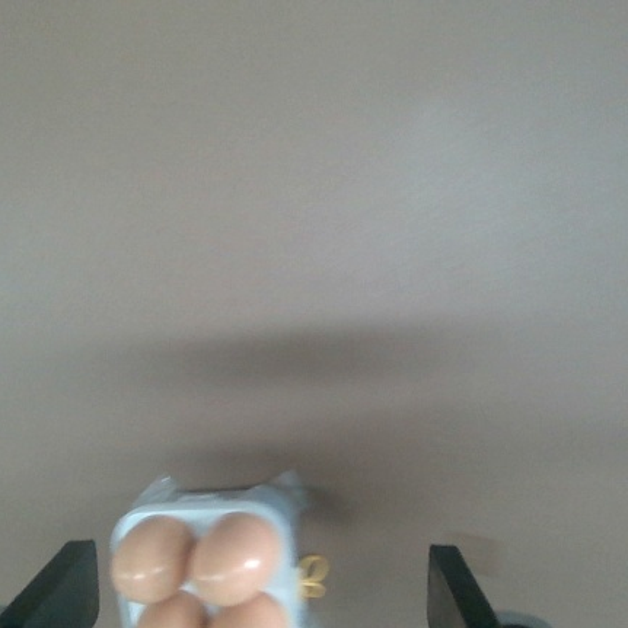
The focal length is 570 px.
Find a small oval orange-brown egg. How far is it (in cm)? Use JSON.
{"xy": [150, 557], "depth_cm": 28.5}
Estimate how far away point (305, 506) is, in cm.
33.5
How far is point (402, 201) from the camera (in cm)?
30.7
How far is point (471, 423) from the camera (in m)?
0.315
